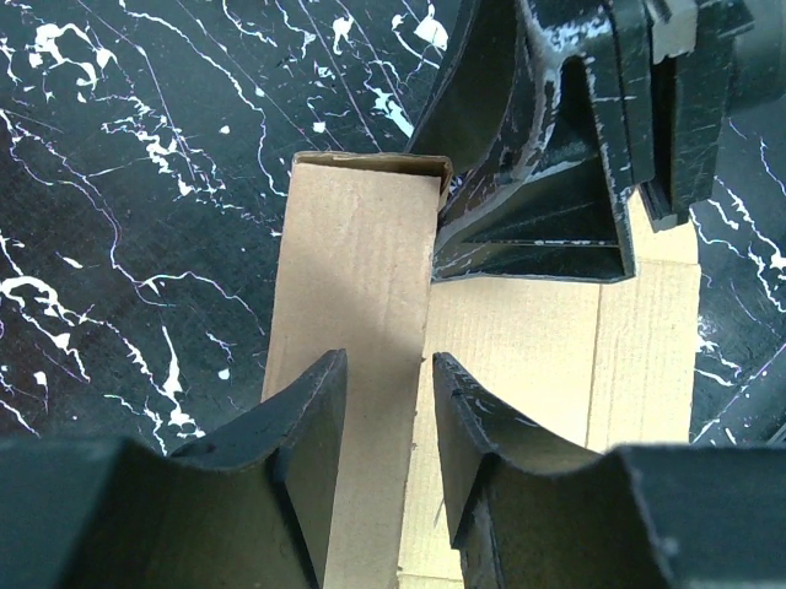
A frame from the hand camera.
left/right shift for the cardboard at (593,358): 4 inches right
the cardboard at (593,358) forward distance from tips along the tool axis: 2 inches
